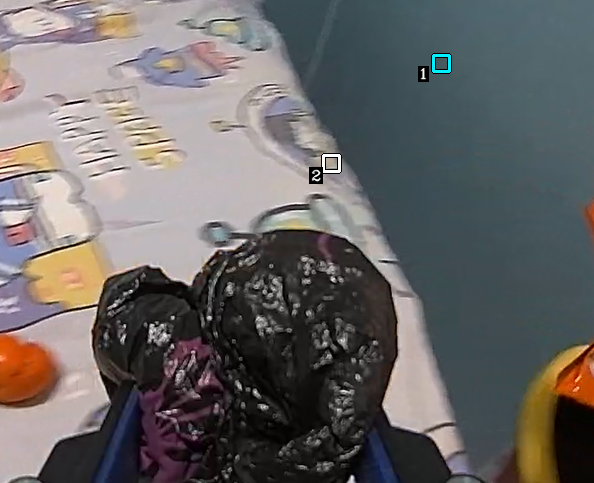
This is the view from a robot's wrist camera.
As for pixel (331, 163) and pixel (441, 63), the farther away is pixel (441, 63).
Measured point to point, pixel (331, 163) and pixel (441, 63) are 0.550 metres apart.
